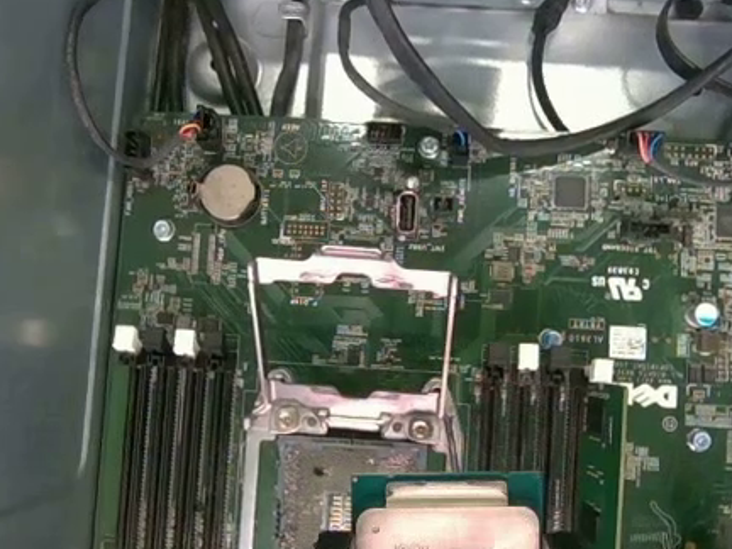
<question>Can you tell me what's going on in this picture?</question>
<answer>A processor is held near an open socket on a green Dell motherboard, with memory slots on both sides and black cables running along the top.</answer>
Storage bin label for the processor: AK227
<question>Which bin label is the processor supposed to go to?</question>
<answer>The processor should go to the bin labeled AK227.</answer>
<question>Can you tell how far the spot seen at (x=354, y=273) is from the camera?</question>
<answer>24.0 centimeters</answer>
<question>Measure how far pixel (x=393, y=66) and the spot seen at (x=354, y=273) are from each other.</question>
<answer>8.5 centimeters</answer>
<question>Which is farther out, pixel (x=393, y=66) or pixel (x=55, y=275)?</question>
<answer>pixel (x=393, y=66)</answer>
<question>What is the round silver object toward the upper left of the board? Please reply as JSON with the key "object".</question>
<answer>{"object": "coin cell battery"}</answer>
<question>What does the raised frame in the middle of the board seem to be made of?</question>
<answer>Shiny metal</answer>
